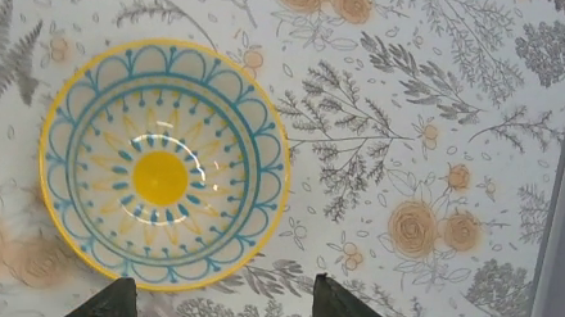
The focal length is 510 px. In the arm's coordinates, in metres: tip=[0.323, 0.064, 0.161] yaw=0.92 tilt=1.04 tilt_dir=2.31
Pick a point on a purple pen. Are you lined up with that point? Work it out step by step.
Purple pen: at (158, 312)
Where the gripper would land, going straight down: (170, 289)
Error right in the picture ≈ 0.002 m
Error up in the picture ≈ -0.013 m
Picture right, in the arm's axes = (cos(yaw), sin(yaw)) = (cos(0.92), sin(0.92)) = (0.606, 0.796)
Picture up, in the arm's axes = (-sin(yaw), cos(yaw)) = (-0.796, 0.606)
Move = error right × picture right + error up × picture up = 0.002 × (0.606, 0.796) + (-0.013) × (-0.796, 0.606) = (0.012, -0.006) m
Goal = tip + move = (0.323, 0.064) + (0.012, -0.006) = (0.335, 0.058) m
Distance to move = √(0.012² + (-0.006)²) = 0.013 m
Lined up (within 0.02 m)? 0.013 < 0.02, so yes
